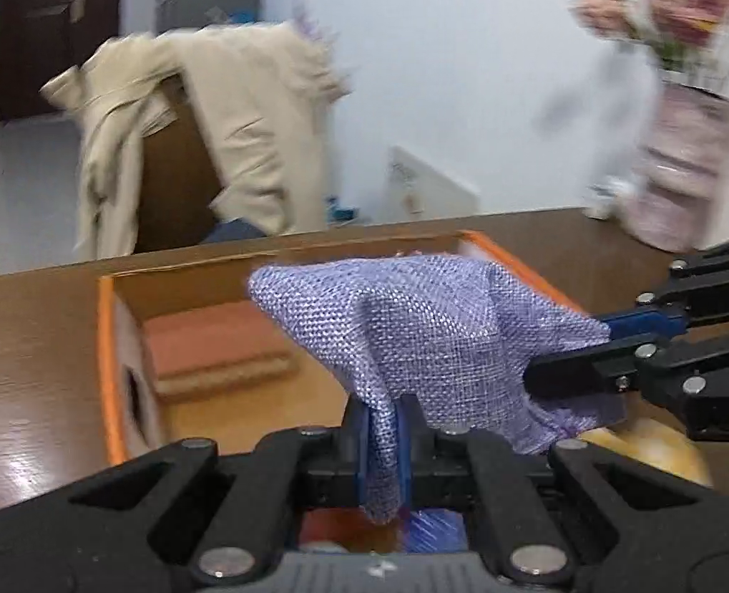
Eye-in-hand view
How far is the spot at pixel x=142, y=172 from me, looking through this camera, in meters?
0.96
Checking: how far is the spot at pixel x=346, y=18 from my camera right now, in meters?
1.73
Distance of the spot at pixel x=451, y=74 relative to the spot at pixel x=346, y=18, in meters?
0.70
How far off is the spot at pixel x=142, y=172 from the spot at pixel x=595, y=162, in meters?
0.87
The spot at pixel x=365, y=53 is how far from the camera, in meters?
1.65
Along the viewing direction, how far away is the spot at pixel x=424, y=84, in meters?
1.38
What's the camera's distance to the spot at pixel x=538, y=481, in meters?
0.09
